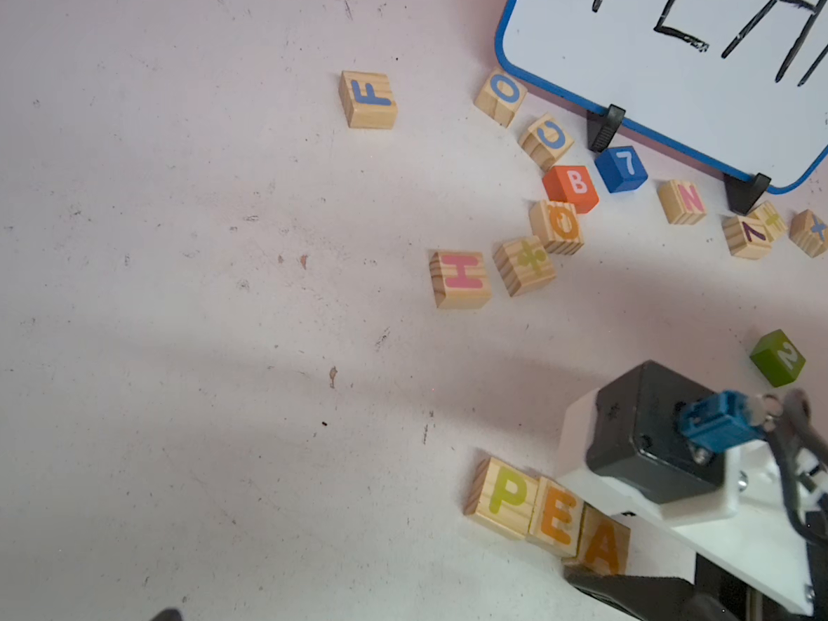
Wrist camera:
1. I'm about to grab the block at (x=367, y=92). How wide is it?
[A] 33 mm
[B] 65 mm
[A] 33 mm
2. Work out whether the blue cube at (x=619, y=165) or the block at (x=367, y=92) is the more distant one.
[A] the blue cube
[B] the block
[A] the blue cube
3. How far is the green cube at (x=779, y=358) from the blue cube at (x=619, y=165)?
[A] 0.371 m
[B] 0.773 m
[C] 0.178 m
[C] 0.178 m
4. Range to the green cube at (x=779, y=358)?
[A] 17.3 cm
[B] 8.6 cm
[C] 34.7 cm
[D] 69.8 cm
[C] 34.7 cm
